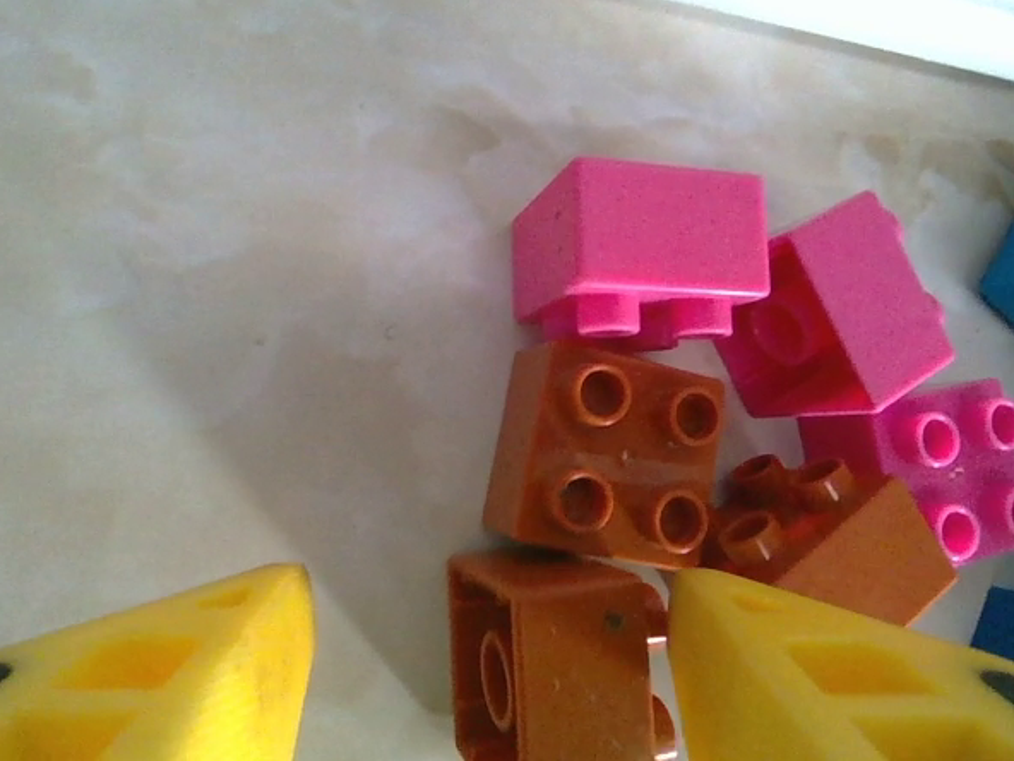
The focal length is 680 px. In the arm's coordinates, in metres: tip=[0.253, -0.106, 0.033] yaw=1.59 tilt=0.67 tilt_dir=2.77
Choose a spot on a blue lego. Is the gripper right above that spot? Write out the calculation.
Blue lego: pixel (1013, 285)
Spot straight below the gripper: (491, 601)
Offset right in the image ≈ 0.118 m
Offset up in the image ≈ 0.056 m
Image right, in the arm's axes = (cos(yaw), sin(yaw)) = (cos(1.59), sin(1.59)) = (-0.019, 1.000)
Image up, in the arm's axes = (-sin(yaw), cos(yaw)) = (-1.000, -0.019)
Move = offset right × image right + offset up × image up = 0.118 × (-0.019, 1.000) + 0.056 × (-1.000, -0.019) = (-0.058, 0.117) m
Goal = tip + move = (0.253, -0.106) + (-0.058, 0.117) = (0.195, 0.011) m
Distance to move = √((-0.058)² + 0.117²) = 0.131 m
Lined up (within 0.02 m)? 0.131 ≥ 0.02, so no
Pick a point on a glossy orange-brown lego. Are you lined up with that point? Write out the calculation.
Glossy orange-brown lego: pixel (605, 460)
Spot straight below the gripper: (491, 601)
Offset right in the image ≈ 0.018 m
Offset up in the image ≈ 0.020 m
Image right, in the arm's axes = (cos(yaw), sin(yaw)) = (cos(1.59), sin(1.59)) = (-0.019, 1.000)
Image up, in the arm's axes = (-sin(yaw), cos(yaw)) = (-1.000, -0.019)
Move = offset right × image right + offset up × image up = 0.018 × (-0.019, 1.000) + 0.020 × (-1.000, -0.019) = (-0.020, 0.018) m
Goal = tip + move = (0.253, -0.106) + (-0.020, 0.018) = (0.233, -0.088) m
Distance to move = √((-0.020)² + 0.018²) = 0.027 m
Lined up (within 0.02 m)? 0.027 ≥ 0.02, so no
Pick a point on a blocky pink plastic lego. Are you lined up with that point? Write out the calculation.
Blocky pink plastic lego: pixel (639, 254)
Spot straight below the gripper: (491, 601)
Offset right in the image ≈ 0.018 m
Offset up in the image ≈ 0.048 m
Image right, in the arm's axes = (cos(yaw), sin(yaw)) = (cos(1.59), sin(1.59)) = (-0.019, 1.000)
Image up, in the arm's axes = (-sin(yaw), cos(yaw)) = (-1.000, -0.019)
Move = offset right × image right + offset up × image up = 0.018 × (-0.019, 1.000) + 0.048 × (-1.000, -0.019) = (-0.048, 0.017) m
Goal = tip + move = (0.253, -0.106) + (-0.048, 0.017) = (0.205, -0.089) m
Distance to move = √((-0.048)² + 0.017²) = 0.051 m
Lined up (within 0.02 m)? 0.051 ≥ 0.02, so no
